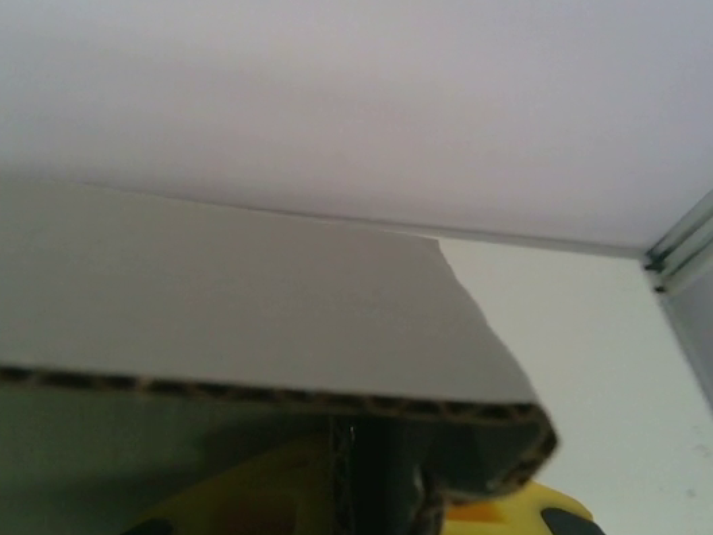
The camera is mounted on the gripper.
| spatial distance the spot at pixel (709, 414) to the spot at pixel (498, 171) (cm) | 28 |
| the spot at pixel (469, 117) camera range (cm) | 43 |
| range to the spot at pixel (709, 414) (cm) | 47 |
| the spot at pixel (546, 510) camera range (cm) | 6 |
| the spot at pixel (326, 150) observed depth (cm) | 45 |
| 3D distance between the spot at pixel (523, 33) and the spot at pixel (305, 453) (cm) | 37 |
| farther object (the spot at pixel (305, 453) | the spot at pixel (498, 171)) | spot at pixel (498, 171) |
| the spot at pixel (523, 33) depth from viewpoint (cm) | 37 |
